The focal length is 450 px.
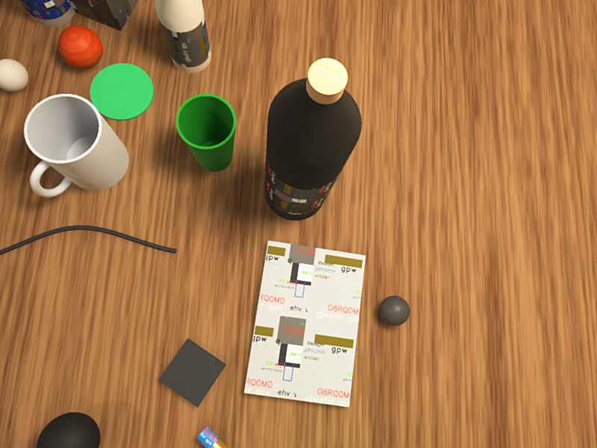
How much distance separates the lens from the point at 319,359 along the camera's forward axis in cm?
58.4

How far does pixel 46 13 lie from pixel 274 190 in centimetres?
42.9

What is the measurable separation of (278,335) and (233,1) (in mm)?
509

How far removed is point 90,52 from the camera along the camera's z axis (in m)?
0.616

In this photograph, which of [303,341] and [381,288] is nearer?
[303,341]

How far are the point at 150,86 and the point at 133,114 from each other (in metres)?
0.050

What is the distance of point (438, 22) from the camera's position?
724 millimetres

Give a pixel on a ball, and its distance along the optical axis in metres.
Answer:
(394, 310), 0.582 metres

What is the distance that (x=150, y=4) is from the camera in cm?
68.6

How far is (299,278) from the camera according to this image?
60.3cm

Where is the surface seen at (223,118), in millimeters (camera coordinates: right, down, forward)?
(-96, -136, 578)

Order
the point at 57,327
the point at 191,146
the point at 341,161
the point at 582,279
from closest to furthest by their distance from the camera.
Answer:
the point at 341,161 → the point at 191,146 → the point at 57,327 → the point at 582,279

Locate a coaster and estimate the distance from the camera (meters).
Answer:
(122, 92), 0.648 meters

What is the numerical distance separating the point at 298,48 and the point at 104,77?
288 millimetres

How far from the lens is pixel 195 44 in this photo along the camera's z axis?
0.606 meters

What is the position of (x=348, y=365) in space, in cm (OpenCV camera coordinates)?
(6.4, 18.4, 58.5)

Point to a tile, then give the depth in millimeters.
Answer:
(192, 372), 574 millimeters

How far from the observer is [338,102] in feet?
1.184

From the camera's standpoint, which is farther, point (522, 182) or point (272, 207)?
point (522, 182)

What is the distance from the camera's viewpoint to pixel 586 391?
0.621m
